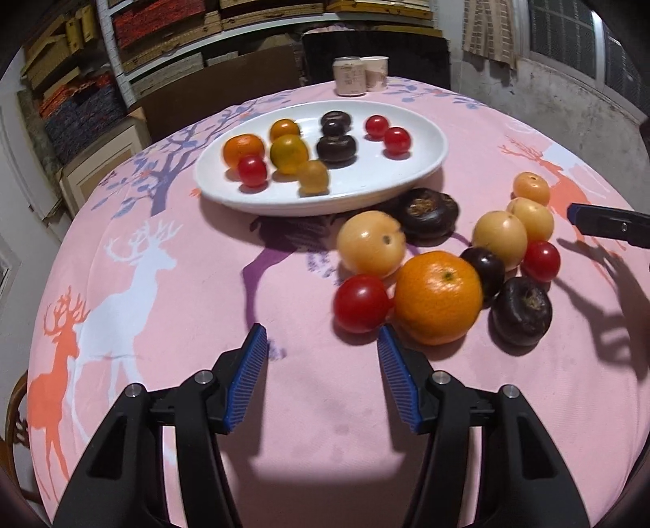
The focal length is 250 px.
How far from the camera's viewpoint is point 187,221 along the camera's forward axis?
0.215 meters

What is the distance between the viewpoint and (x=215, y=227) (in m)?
0.201

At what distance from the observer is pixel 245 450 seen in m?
0.095

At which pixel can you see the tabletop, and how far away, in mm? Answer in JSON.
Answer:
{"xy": [298, 420], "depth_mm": 104}

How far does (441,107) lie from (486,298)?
0.411 meters

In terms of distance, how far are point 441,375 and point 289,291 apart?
0.335 feet

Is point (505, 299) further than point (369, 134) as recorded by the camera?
No

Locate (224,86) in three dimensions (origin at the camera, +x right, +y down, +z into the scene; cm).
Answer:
(-48.2, -91.0, 93.9)

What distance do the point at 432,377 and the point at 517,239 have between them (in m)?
0.111

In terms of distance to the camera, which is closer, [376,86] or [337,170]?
[337,170]

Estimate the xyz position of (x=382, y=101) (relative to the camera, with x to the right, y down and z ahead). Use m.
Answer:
(0.120, -0.323, 0.396)

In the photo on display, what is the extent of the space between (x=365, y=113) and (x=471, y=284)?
0.288 metres

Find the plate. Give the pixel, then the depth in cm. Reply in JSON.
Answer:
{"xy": [406, 179], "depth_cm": 15.0}

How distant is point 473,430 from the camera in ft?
0.281

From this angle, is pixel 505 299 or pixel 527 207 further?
pixel 527 207

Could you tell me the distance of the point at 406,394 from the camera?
0.074m

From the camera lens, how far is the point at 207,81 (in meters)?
0.887

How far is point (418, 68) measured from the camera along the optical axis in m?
1.080

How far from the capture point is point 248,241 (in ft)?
0.603
